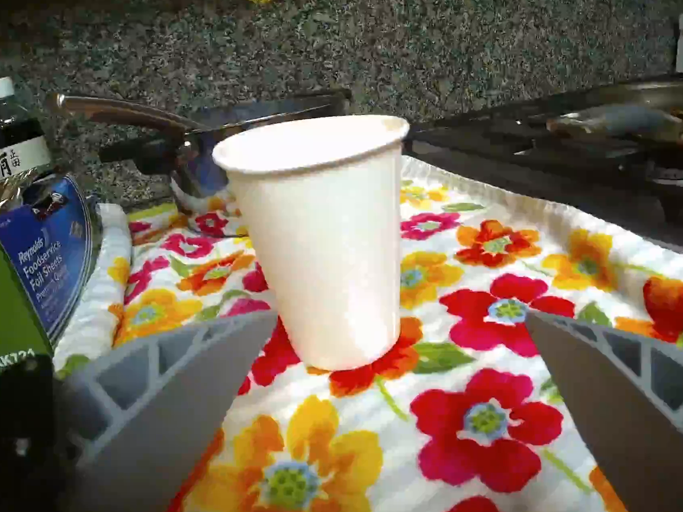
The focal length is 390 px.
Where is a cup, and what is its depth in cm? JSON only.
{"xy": [325, 245], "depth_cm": 14.8}
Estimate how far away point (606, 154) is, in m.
0.369
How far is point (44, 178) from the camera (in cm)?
27.3
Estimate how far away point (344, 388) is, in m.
0.172
